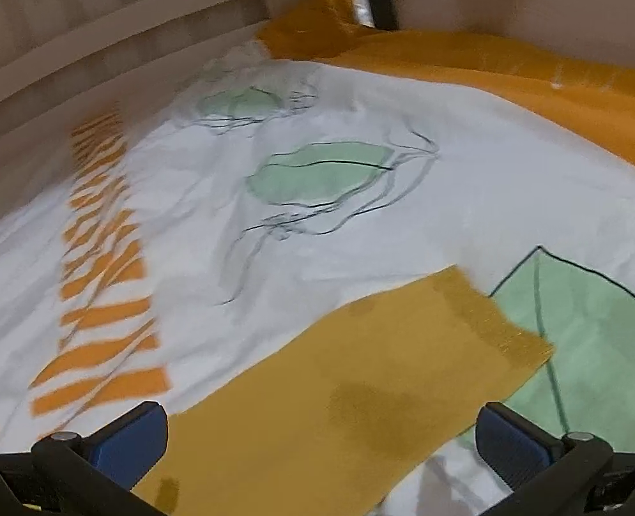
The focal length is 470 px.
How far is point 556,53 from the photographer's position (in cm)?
41.3

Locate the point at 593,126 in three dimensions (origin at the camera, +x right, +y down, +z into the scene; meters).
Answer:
(0.188, -0.094, 0.280)

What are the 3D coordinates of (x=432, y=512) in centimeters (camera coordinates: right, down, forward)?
(3.9, 8.6, 14.2)

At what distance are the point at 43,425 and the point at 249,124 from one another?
379 mm

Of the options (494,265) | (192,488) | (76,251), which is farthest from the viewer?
(76,251)

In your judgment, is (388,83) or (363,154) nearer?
(363,154)

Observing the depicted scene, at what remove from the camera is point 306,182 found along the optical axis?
35.9 centimetres

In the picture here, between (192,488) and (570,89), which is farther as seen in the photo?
(570,89)

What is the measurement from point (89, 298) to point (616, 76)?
1.540 ft

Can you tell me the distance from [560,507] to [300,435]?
137 millimetres

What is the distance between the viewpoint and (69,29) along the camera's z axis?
81.9 cm

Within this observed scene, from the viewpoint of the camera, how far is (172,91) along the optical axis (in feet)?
2.481

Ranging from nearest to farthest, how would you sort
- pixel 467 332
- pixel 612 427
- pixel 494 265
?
pixel 612 427, pixel 467 332, pixel 494 265

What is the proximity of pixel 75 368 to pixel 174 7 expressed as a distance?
0.853 meters

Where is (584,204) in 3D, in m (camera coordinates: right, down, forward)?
(0.151, -0.033, 0.240)

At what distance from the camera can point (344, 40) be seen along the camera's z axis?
2.534ft

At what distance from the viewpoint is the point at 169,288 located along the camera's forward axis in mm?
298

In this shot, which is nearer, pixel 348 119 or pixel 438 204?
pixel 438 204

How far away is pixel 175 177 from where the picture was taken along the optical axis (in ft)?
1.375

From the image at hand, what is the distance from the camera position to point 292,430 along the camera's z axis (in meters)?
0.187

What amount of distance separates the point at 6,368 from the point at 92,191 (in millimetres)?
261

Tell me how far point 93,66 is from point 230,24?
307mm

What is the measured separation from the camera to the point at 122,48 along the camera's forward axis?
88.0 cm
